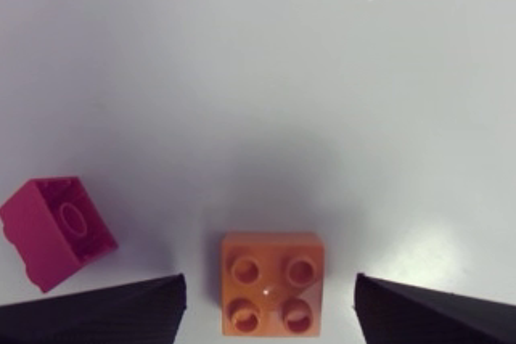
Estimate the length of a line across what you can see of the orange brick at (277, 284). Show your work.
True span ≈ 3.0 cm
Endpoints: (222, 284), (322, 284)
Span in the image = 322 - 222 = 100 px
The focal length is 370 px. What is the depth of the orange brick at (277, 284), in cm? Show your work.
Depth = focal length · true span / span in the image = 370 · 3.0 / 100 = 11.1 cm
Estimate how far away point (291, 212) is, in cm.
12.7
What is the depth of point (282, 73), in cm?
12.3
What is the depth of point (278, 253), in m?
0.107
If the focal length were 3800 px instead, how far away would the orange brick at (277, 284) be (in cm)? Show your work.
Depth = focal length · true span / span in the image = 3800 · 3.0 / 100 = 114.0 cm
